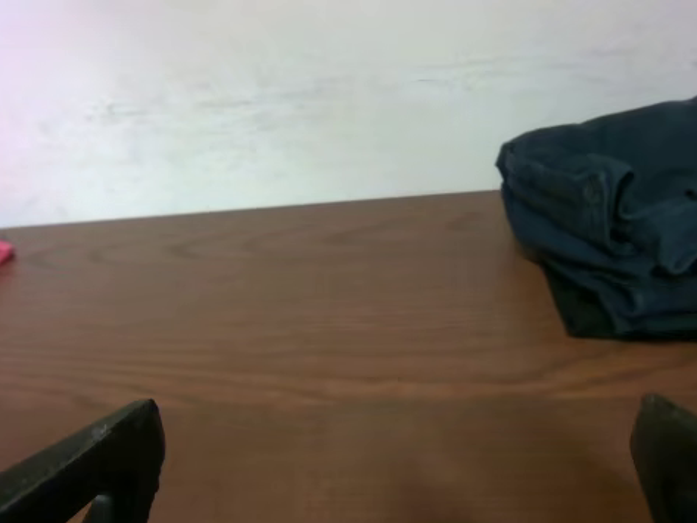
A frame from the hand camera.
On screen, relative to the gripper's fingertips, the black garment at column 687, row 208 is higher.
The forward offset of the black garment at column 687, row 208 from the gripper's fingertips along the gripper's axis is 8.2 in.
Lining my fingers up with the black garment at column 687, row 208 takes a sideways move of 7.0 in right.
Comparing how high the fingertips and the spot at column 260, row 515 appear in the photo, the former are higher.
